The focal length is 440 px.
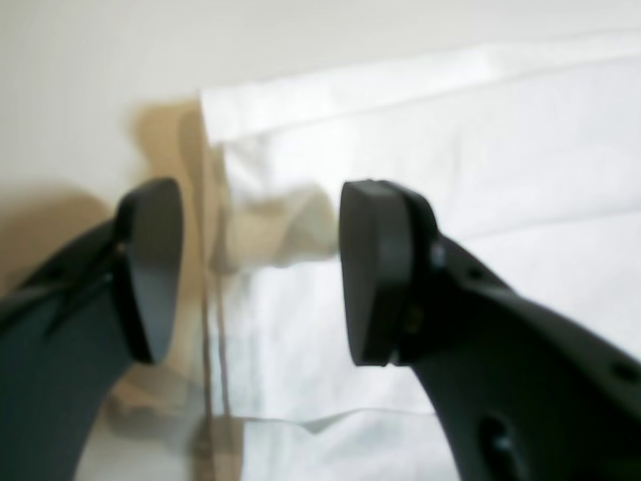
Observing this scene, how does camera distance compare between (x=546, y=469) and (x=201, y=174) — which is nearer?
(x=546, y=469)

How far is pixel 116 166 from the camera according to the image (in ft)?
0.506

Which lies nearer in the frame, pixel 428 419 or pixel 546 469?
pixel 546 469

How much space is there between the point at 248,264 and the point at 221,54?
0.244 feet

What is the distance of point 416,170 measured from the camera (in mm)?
158

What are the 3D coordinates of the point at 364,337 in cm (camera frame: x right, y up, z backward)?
(0.9, -2.0, -9.5)

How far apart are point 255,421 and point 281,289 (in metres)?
0.053

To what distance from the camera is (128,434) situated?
0.570 feet

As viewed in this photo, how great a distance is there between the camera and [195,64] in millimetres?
148

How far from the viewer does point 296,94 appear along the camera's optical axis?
15.2 cm

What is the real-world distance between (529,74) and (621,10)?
3.4 cm

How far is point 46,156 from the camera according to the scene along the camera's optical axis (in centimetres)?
15.2

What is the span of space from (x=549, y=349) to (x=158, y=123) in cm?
13.7

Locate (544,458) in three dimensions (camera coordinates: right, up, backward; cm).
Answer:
(3.1, -3.1, -6.7)

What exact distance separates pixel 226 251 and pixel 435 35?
10.3 centimetres

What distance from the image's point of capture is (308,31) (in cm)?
14.8

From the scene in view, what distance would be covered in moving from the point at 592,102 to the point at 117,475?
228 mm

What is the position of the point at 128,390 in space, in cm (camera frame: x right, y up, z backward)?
(-7.9, -6.1, -17.3)

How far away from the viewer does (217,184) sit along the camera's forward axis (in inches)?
6.06

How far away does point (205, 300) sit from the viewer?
16.5 centimetres
